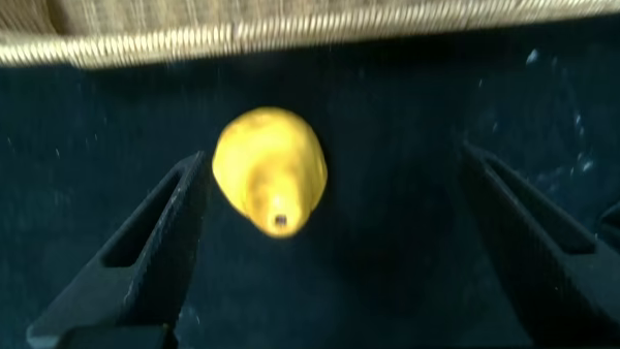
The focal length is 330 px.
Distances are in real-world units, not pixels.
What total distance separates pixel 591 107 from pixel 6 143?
1.347ft

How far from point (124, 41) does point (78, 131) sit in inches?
3.63

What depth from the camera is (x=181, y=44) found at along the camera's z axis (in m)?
0.17

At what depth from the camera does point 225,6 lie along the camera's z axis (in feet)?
0.67

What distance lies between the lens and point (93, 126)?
0.745ft

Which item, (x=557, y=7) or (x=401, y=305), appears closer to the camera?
(x=557, y=7)

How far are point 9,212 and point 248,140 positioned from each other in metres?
0.20

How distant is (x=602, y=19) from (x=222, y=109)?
0.858ft

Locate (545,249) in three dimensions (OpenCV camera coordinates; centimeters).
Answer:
(5.5, 1.8, 7.9)

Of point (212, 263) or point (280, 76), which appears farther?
point (212, 263)

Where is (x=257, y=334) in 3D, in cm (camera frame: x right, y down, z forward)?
(-4.3, 13.3, 27.8)

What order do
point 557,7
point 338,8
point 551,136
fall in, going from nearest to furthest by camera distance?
point 557,7 < point 338,8 < point 551,136

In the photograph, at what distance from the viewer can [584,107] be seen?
0.769 ft

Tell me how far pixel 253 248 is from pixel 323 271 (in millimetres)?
58

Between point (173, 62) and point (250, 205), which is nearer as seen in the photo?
point (250, 205)

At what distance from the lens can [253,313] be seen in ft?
0.89

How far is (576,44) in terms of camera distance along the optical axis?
224 millimetres

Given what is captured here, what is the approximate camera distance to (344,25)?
15.7cm

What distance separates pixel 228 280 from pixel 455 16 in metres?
0.23

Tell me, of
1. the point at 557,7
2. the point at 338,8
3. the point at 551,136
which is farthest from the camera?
the point at 551,136

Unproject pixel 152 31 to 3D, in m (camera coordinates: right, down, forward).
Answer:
(-0.100, -0.091, 0.207)

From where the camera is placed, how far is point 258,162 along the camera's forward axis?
17.8 cm

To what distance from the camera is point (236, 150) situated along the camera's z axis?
18.4 centimetres
